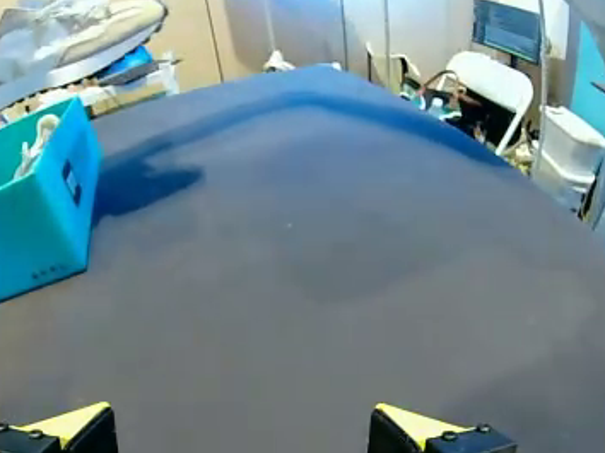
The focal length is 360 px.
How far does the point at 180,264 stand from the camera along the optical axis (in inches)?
14.55

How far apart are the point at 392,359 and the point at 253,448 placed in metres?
0.129

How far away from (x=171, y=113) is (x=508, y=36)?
2395mm

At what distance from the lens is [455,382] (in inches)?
9.93

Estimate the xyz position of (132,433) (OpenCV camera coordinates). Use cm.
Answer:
(-12.6, 15.7, 22.0)

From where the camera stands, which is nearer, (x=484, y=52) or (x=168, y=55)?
(x=168, y=55)

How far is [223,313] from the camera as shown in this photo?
31.5 centimetres

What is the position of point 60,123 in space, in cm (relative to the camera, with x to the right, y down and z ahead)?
(-32.0, -15.3, 40.1)

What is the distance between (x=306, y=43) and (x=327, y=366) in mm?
2200

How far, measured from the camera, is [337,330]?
298mm

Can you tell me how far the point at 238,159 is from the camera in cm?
55.4

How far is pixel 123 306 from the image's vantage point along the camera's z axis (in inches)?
12.75

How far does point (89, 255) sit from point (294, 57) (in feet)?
6.759

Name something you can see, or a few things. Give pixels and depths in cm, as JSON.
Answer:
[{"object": "shoe", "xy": [50, 33], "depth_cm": 27.6}, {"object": "shoebox", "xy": [0, 223], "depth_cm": 28.4}]

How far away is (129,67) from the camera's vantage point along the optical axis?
158.8cm

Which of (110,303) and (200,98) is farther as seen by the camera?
(200,98)

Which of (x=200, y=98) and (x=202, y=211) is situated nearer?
(x=202, y=211)

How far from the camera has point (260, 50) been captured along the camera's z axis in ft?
6.904
